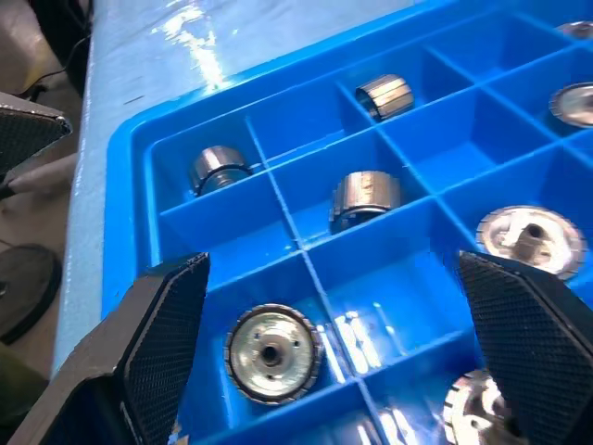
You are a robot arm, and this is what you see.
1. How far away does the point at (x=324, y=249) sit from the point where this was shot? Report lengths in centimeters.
14 centimeters
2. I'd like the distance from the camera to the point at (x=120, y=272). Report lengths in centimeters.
13 centimeters
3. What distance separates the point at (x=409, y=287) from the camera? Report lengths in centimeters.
16 centimeters
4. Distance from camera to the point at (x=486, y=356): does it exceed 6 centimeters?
yep
